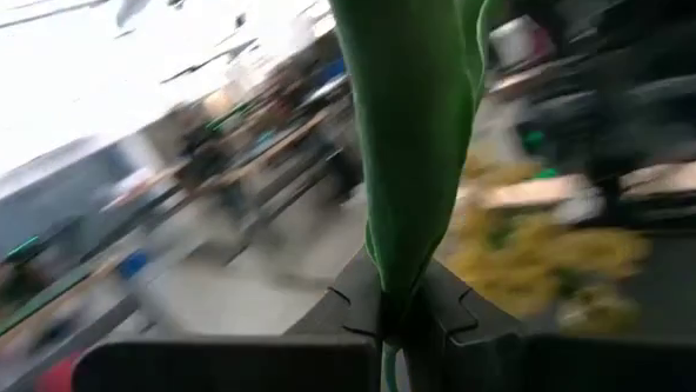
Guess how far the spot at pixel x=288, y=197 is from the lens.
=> 4.1 metres
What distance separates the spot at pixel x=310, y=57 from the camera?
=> 4.5 metres
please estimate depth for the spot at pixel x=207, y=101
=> 4.1 metres
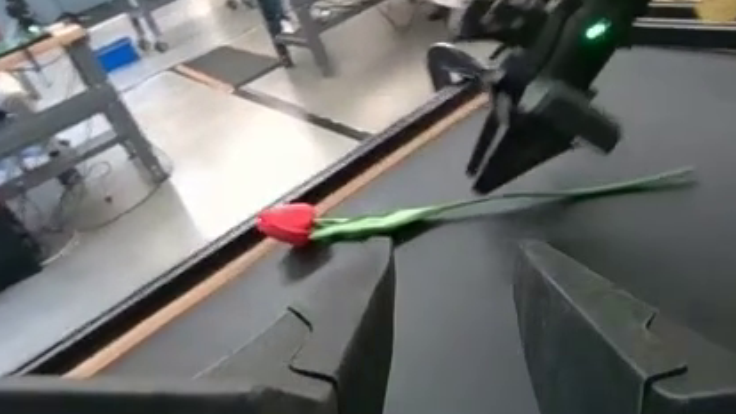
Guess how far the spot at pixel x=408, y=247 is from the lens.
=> 0.4 metres
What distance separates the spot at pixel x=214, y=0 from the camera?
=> 5.4 metres
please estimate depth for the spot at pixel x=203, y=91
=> 4.5 metres
